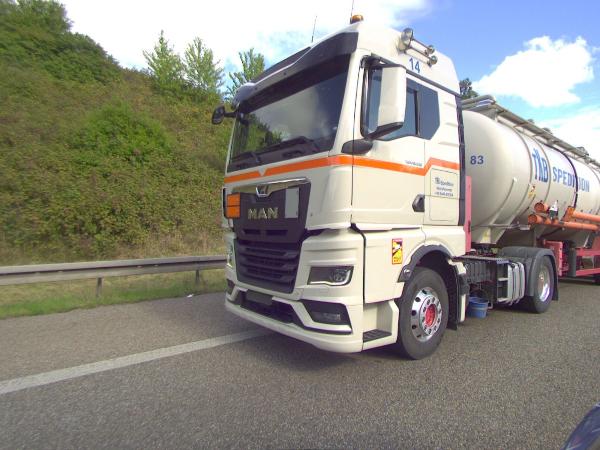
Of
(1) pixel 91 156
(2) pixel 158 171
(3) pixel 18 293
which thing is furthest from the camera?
(2) pixel 158 171

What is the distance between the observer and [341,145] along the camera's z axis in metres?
3.43

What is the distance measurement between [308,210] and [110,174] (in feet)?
34.5

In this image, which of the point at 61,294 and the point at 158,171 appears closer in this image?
the point at 61,294

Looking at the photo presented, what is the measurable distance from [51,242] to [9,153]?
344 cm

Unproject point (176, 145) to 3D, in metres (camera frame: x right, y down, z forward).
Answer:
(-5.67, -3.52, 17.23)

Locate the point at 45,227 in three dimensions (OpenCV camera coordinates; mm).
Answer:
(-6481, 72, 9656)

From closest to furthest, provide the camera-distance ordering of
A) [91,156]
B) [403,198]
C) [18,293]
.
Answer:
[403,198], [18,293], [91,156]

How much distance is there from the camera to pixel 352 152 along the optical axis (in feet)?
11.2

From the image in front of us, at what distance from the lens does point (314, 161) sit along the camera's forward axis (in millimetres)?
3639

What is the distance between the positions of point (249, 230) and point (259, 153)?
3.00ft

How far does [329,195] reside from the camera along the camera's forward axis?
11.4 feet

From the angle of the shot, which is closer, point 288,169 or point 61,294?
point 288,169

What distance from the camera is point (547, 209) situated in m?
6.47

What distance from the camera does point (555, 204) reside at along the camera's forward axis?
650 centimetres

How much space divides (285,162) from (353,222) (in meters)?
1.07

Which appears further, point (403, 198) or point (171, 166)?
point (171, 166)

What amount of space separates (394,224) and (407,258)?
1.21 feet

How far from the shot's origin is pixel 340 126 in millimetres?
3424

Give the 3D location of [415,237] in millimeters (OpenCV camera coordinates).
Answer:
(1222, 125, 3899)

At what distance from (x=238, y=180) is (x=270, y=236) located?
1053 mm

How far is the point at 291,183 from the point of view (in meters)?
3.72

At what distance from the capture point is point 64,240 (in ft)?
33.7
